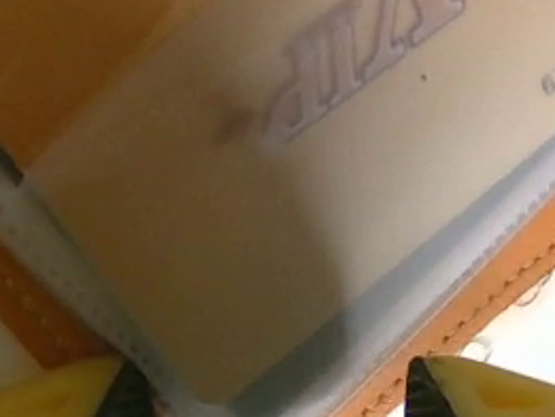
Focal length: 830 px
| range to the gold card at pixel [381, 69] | 8.8 cm. |
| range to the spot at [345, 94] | 8.7 cm. |
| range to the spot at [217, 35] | 7.8 cm. |
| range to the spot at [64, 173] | 7.6 cm. |
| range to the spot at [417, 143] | 9.3 cm. |
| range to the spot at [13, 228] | 8.4 cm. |
